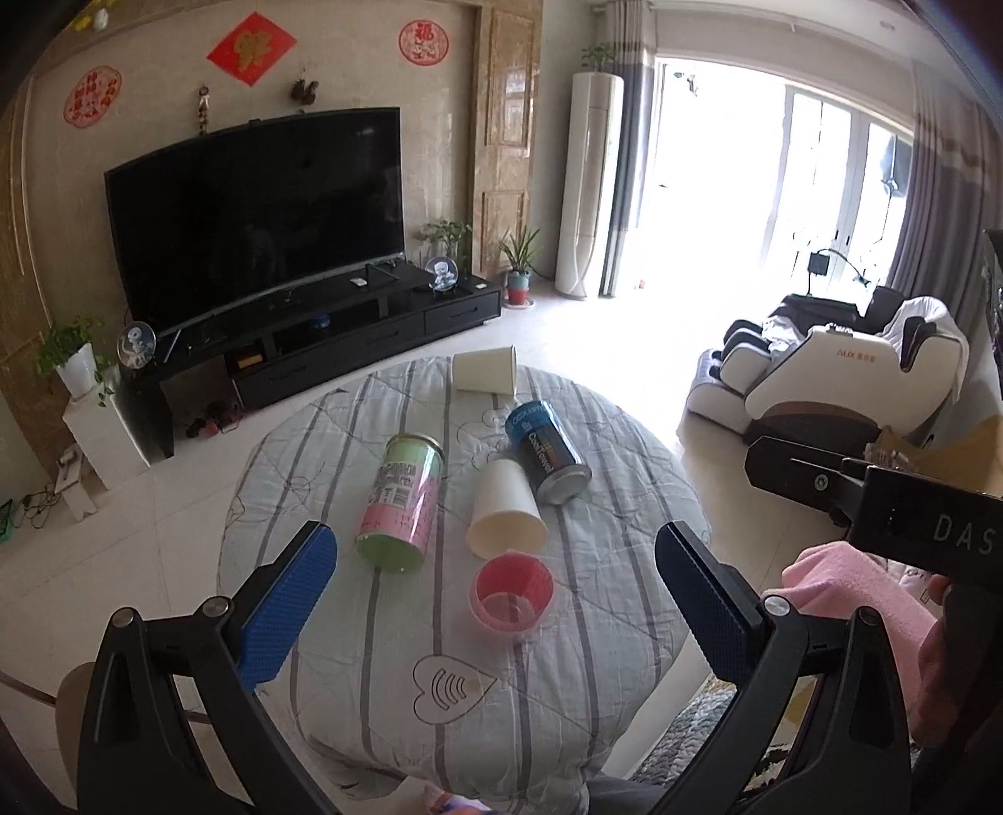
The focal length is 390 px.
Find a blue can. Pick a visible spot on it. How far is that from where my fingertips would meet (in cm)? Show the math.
Where the fingertips would meet: at (492, 513), depth ≈ 13.1 cm
Blue can: at (547, 453), depth ≈ 40.0 cm
Forward = object depth - fingertip depth = 40.0 - 13.1 = 26.9 cm
Right of the fingertips ≈ 5.7 cm
Down from the fingertips ≈ 0.8 cm
Total distance = √(forward² + right² + down²) = √(26.9² + 5.7² + 0.8²) = 27.5 cm
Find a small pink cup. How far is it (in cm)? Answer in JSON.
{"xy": [513, 597], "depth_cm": 32.5}
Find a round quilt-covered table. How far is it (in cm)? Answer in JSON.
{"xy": [389, 690], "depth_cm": 24.7}
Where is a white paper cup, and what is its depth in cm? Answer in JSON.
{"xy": [505, 518], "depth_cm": 32.8}
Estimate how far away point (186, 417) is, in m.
1.529
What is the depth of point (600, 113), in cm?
192.1
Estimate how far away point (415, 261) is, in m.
2.186
